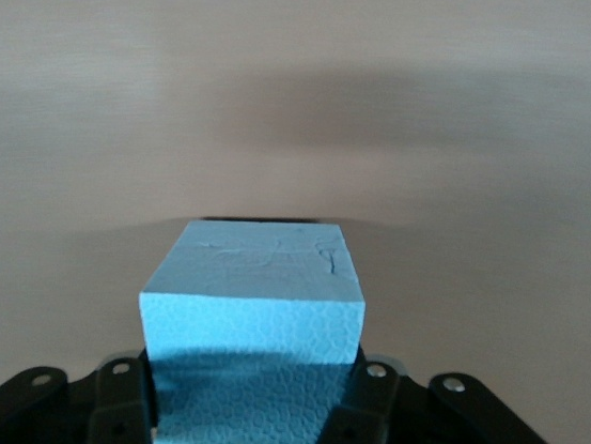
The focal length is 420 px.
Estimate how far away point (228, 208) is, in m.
0.166
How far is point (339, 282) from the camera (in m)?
0.117
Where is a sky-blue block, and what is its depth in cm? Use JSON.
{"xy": [252, 307], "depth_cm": 10.7}
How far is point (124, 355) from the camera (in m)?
0.124
